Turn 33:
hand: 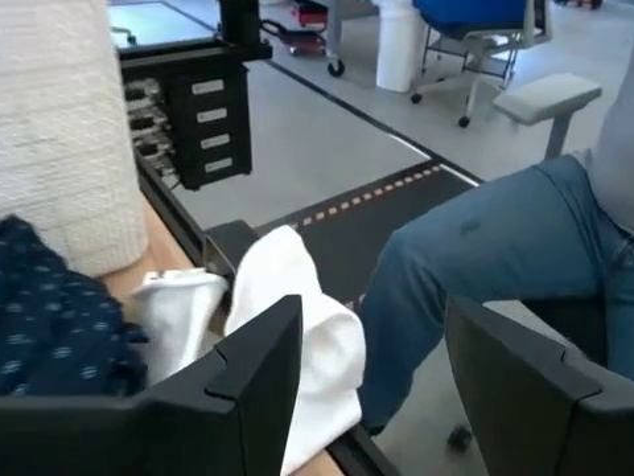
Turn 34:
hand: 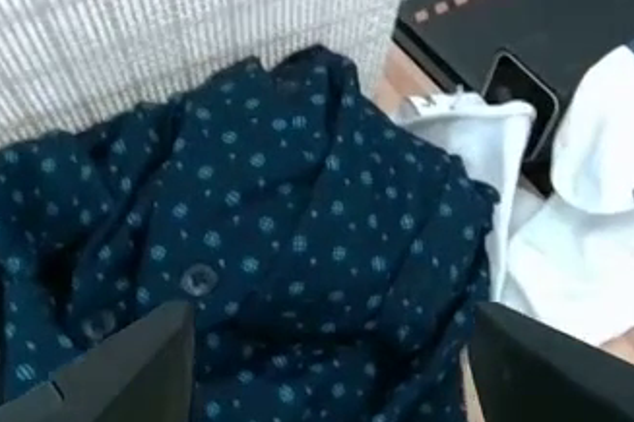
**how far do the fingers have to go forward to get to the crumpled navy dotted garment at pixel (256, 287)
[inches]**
3.4 inches.

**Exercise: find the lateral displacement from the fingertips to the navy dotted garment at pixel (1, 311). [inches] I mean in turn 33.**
Left by 5.7 inches.

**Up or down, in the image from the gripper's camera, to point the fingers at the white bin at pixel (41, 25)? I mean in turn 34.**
Up.

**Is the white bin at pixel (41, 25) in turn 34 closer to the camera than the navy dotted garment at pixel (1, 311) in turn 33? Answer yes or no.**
No.

